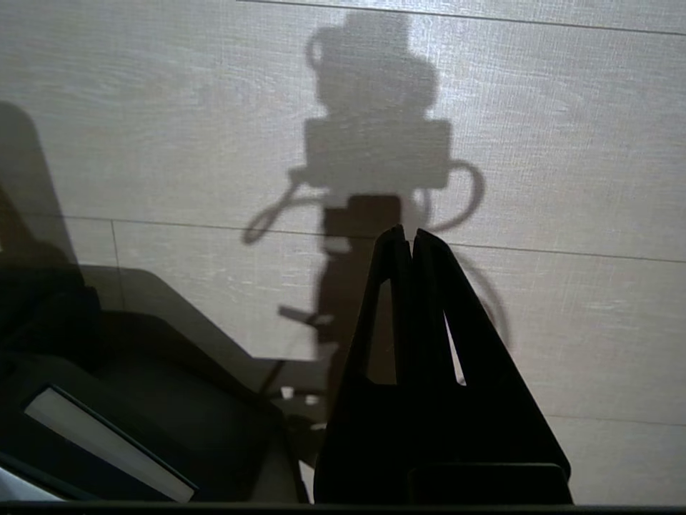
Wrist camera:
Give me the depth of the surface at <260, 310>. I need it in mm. 480
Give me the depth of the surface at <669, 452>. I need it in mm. 512
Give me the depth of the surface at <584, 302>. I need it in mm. 448
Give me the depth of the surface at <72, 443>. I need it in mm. 273
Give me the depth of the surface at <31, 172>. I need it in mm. 443
